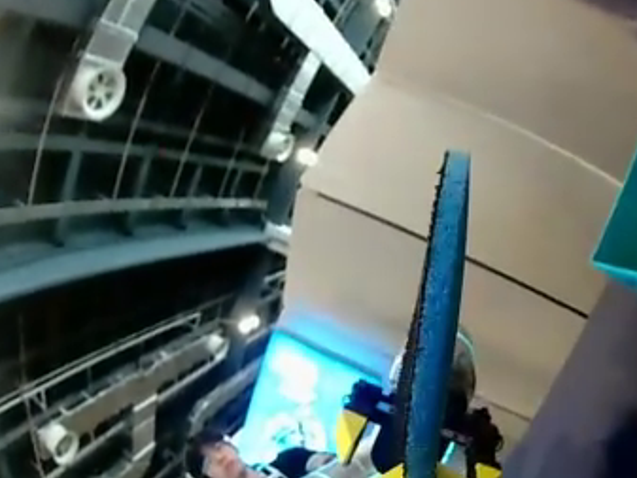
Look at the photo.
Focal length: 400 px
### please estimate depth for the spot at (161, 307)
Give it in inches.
218.3 inches, roughly.

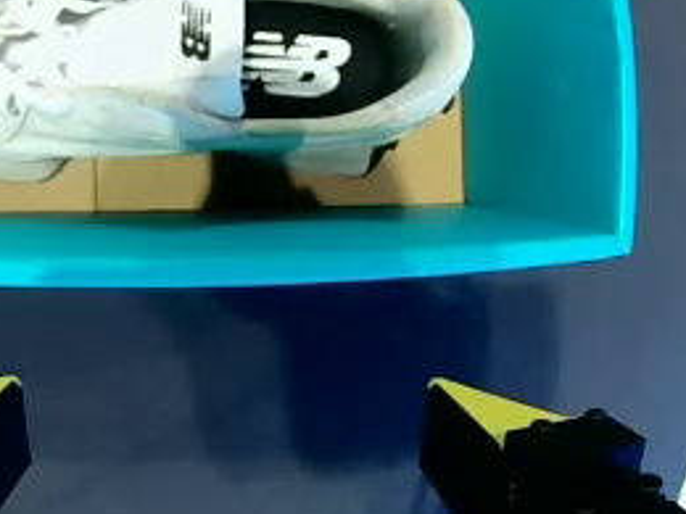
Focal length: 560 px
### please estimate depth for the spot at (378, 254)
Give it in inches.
6.8 inches, roughly.

